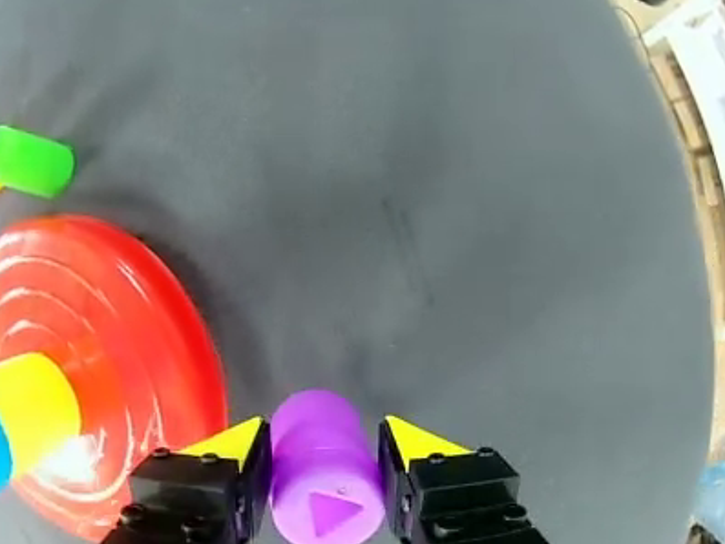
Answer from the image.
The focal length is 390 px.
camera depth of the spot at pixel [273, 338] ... 15.5 cm
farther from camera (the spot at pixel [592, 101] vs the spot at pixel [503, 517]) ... The spot at pixel [592, 101]
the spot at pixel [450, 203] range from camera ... 15.8 cm
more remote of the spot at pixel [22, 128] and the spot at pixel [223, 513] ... The spot at pixel [22, 128]
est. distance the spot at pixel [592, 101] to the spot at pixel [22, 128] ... 31.1 cm
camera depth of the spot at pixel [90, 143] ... 14.7 cm
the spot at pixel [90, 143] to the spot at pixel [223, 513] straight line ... 17.6 cm
